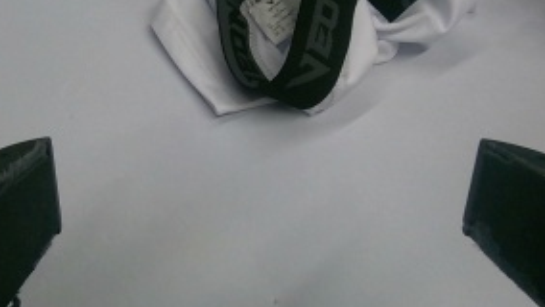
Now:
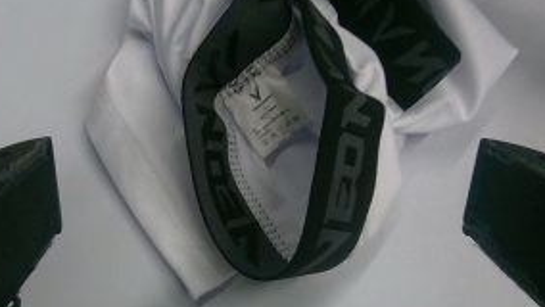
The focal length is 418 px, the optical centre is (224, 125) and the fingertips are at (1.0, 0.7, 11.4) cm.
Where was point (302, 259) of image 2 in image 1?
[288, 73]
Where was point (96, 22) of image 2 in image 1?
out of view
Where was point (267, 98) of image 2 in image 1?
[279, 2]
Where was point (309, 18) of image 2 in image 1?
out of view
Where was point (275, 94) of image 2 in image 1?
[284, 0]
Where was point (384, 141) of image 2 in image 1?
[359, 17]
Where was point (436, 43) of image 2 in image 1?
out of view
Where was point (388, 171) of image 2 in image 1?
[364, 41]
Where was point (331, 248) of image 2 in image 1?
[313, 72]
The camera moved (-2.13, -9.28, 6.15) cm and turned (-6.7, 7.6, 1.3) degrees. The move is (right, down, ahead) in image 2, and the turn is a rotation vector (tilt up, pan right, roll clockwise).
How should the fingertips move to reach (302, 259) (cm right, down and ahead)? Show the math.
Same point in image 1: (288, 73)
Lens distortion: small
Without the rotation = (288, 73) rotated by (6.7, -7.6, -1.3) degrees = (231, 22)
Parallax in y = 22 - 259 = -237 px
Pixels from centre = 22 - 125 = -103 px
Depth = (focal length * move down - pixels from centre * move ahead) / parallax = (418 * (-9.28) - (-103) * 6.15) / (-237) = (-3879.04 - (-633.45)) / (-237) = -3245.59 / (-237) = 13.7 cm
Right of the camera = (x - centre x) * depth / focal length = (302 - 224) * 13.7 / 418 = 2.6 cm
Down from the camera = (y - centre y) * depth / focal length = (259 - 125) * 13.7 / 418 = 4.4 cm
Offset = (right, down, depth) - fingertips = (2.6, 4.4, 13.7) - (1.0, 0.7, 11.4) = (1.6, 3.7, 2.3) cm
Between the fingers? no
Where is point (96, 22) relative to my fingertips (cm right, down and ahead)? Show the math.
Same point in image 1: out of view, so can't triangulate
Depth by eye ≈ 23.3 cm
Right of the camera = (x - centre x) * depth / focal length = (96 - 224) * 23.3 / 418 = -7.1 cm
Down from the camera = (y - centre y) * depth / focal length = (22 - 125) * 23.3 / 418 = -5.7 cm
Offset = (right, down, depth) - fingertips = (-7.1, -5.7, 23.3) - (1.0, 0.7, 11.4) = (-8.1, -6.4, 11.9) cm
Between the fingers? no
